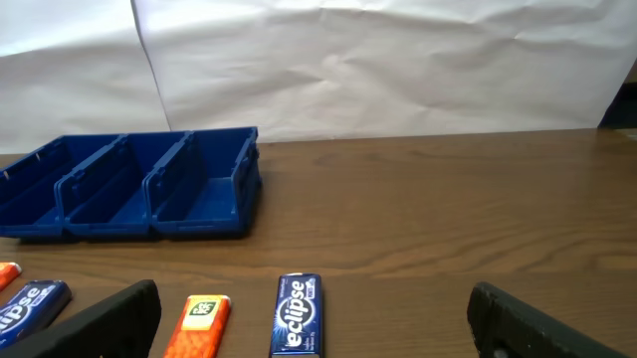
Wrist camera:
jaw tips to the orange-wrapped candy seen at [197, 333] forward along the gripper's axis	0.095 m
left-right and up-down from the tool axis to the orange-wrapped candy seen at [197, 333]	Left: 0.097 m, then down: 0.154 m
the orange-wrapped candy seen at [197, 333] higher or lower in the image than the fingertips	Lower
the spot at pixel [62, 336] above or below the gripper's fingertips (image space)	Below
